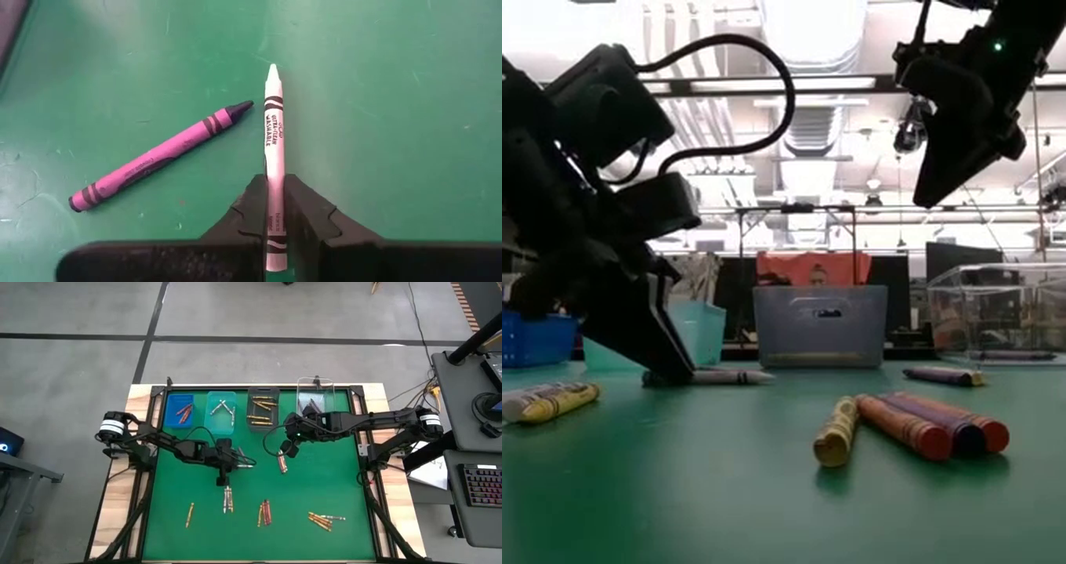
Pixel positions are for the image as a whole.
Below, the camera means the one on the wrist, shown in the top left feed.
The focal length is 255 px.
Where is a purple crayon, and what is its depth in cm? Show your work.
Pixel: (157, 157)
Endpoints: (71, 207), (252, 103)
Apparent span = sqrt((252 - 71)^2 + (207 - 103)^2) = 209 px
Real span ≈ 9.0 cm
Distance = focal length * real span / apparent span = 255 * 9.0 / 209 = 11.0 cm
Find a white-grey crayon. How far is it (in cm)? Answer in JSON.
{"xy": [273, 134], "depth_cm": 10.8}
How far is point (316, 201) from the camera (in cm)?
8.0
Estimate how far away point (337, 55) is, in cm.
12.5
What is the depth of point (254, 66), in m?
0.127
